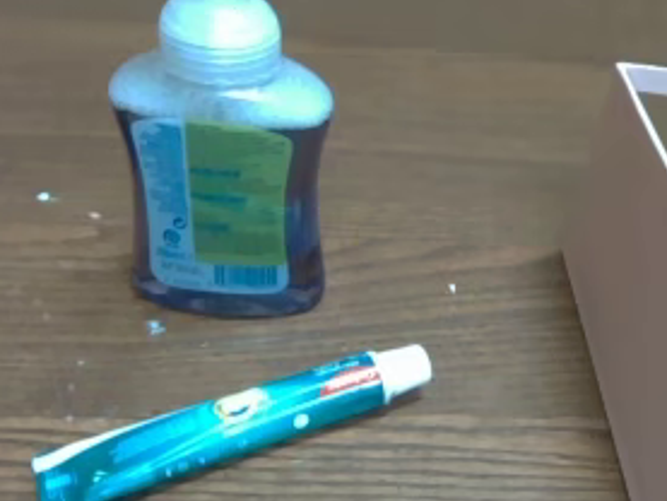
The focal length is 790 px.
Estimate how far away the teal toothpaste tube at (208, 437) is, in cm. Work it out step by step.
Physical size ≈ 14.5 cm
Opposite edges: (40, 494), (428, 364)
Size in the image = √((428 − 40)² + (494 − 364)²) = 409 px
Distance = focal length × physical size ÷ size in the image = 790 × 14.5 ÷ 409 = 28.0 cm
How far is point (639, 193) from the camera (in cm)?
30.3
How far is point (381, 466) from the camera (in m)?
0.295
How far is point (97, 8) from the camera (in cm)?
54.9
